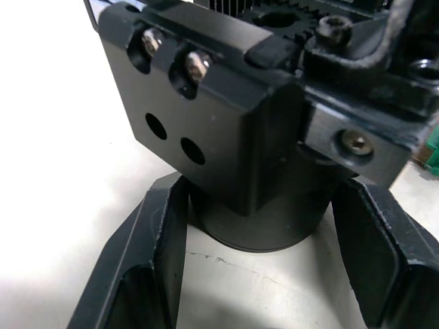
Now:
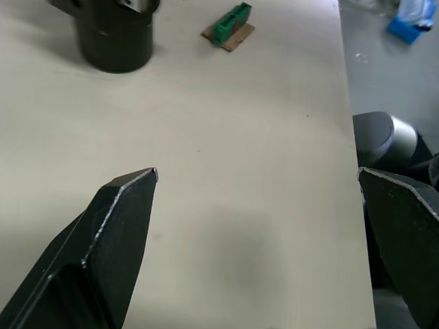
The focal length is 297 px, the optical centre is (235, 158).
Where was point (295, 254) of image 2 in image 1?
out of view
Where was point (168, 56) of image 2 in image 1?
hidden
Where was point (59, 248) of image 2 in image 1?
on the gripper
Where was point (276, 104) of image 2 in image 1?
out of view
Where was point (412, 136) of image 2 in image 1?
out of view
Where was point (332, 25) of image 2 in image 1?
out of view
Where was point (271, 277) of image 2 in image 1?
out of view
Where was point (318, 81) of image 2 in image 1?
out of view
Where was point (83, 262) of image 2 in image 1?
on the gripper
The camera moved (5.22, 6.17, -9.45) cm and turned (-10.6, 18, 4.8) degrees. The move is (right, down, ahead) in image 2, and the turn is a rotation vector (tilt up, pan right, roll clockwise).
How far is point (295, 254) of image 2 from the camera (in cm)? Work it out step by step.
Same point in image 1: out of view, so can't triangulate
Depth by eye ≈ 14.9 cm
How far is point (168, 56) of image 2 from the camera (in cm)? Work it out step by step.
Same point in image 1: hidden, so can't triangulate
Depth by eye ≈ 20.2 cm
